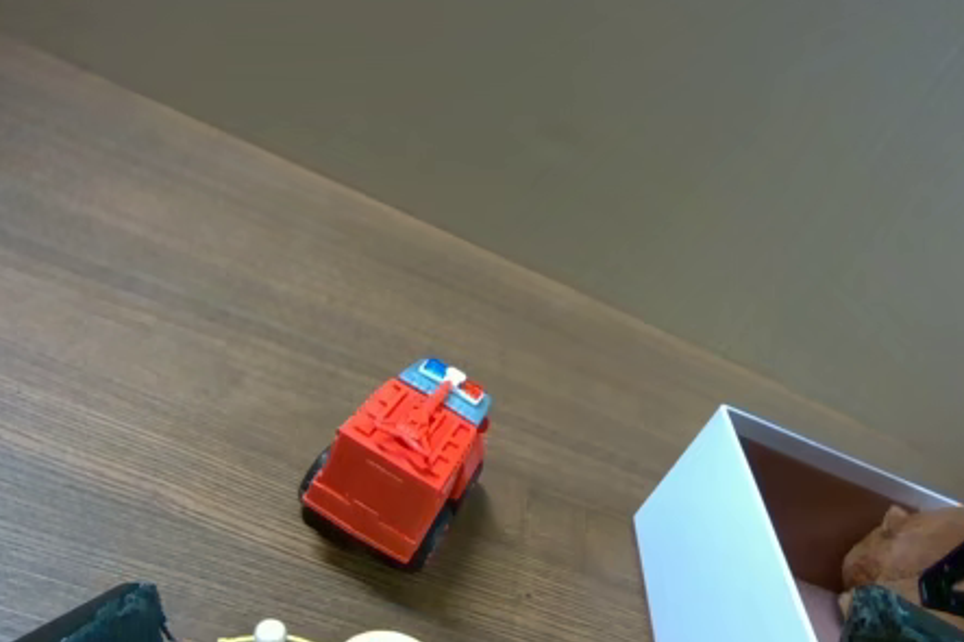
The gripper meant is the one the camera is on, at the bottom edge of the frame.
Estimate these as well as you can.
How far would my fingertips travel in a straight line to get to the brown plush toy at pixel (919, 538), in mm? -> About 353 millimetres
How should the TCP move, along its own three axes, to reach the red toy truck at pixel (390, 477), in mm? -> Left: 44 millimetres, down: 84 millimetres, forward: 153 millimetres
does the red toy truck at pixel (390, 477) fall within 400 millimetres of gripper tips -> Yep
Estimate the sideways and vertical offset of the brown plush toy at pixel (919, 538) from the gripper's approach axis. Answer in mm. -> Right: 217 millimetres, down: 169 millimetres
